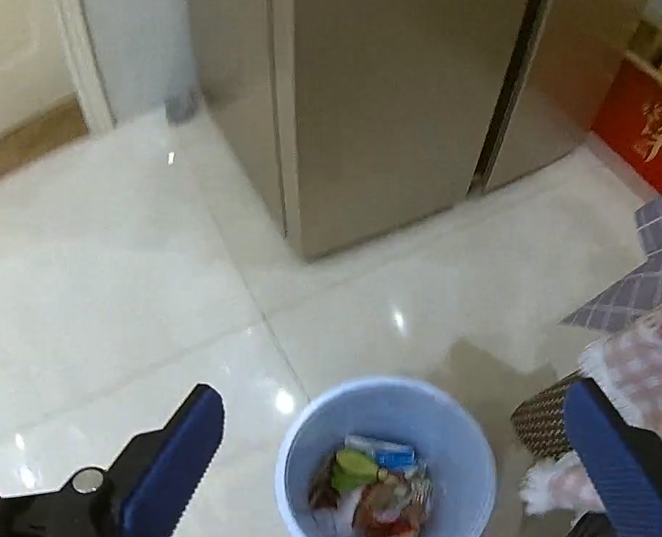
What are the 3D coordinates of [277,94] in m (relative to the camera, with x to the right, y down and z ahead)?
(-0.085, -0.259, 0.631)

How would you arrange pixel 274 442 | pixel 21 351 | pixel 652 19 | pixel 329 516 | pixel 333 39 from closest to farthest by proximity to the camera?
pixel 333 39 → pixel 329 516 → pixel 274 442 → pixel 21 351 → pixel 652 19

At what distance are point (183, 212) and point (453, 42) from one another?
71.6 centimetres

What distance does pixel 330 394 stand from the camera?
0.52 m

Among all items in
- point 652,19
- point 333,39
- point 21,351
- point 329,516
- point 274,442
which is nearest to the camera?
point 333,39

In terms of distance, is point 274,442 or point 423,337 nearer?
point 274,442

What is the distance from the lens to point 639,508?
0.06 meters

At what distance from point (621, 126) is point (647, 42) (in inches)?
11.31

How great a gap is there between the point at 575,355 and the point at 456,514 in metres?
0.49

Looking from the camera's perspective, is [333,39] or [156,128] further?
[156,128]

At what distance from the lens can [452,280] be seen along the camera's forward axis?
91.4 cm

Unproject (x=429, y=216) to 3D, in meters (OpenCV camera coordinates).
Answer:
(0.227, -0.121, 1.013)

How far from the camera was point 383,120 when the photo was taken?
692 mm

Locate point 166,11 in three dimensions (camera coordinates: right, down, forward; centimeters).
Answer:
(-48.5, -70.9, 104.1)

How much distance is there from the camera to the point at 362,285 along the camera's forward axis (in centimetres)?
90.8

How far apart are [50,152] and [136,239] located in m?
0.58

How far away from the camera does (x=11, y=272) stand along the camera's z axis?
939 mm

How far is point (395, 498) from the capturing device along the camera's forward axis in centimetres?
60.4

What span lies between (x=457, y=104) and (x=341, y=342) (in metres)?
0.49

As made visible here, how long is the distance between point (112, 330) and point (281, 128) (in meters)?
0.55

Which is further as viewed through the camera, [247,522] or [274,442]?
[274,442]

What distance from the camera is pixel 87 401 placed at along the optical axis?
76.6cm

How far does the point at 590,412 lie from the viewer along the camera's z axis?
92mm
